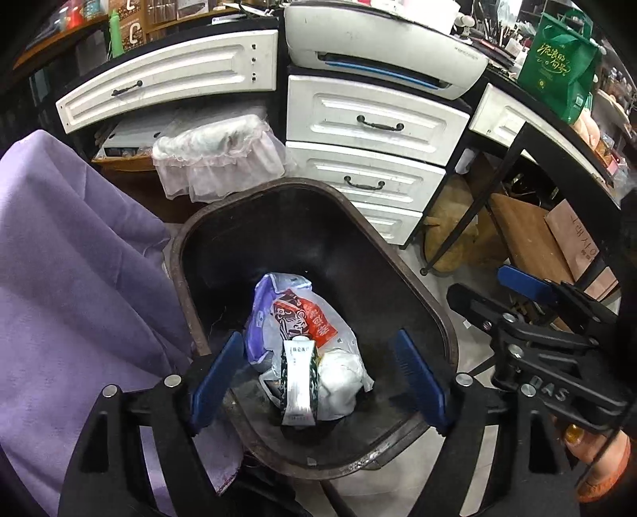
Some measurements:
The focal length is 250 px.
Input: How far is the spot at (325, 206) from where the picture was taken? Tell me briefly.
Output: Close to 28.9 cm.
Input: How far is the spot at (222, 183) from where the picture was taken? Tell me briefly.
Output: Close to 57.5 cm.
Input: How far is the spot at (406, 338) from where the picture was taken? Tell me briefly.
Output: Close to 10.0 cm.
